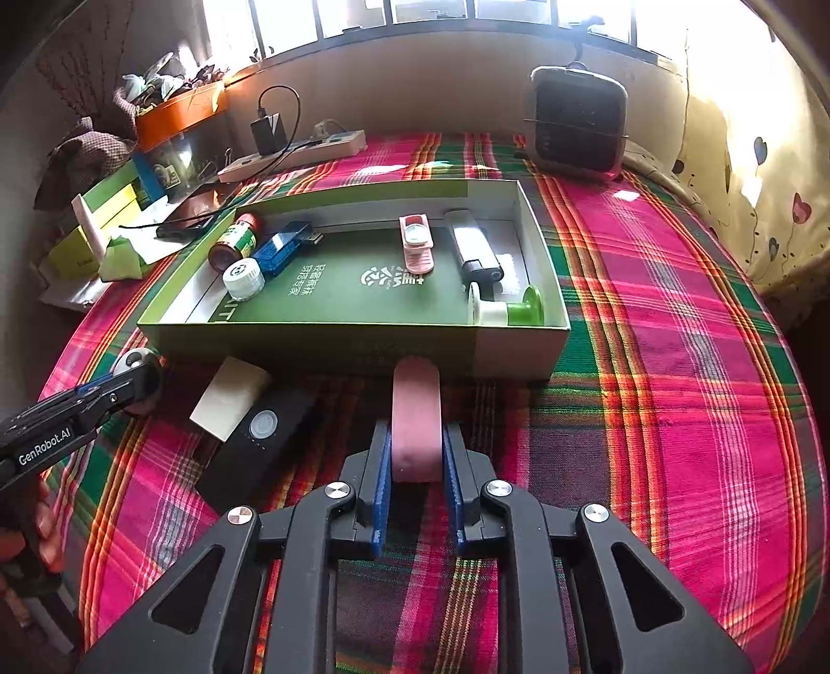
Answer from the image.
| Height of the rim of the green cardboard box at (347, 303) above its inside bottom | 3.4cm |
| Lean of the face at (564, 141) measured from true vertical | 4° |
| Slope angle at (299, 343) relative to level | 89° |
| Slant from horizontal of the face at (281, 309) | 0° |
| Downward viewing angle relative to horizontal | 49° |
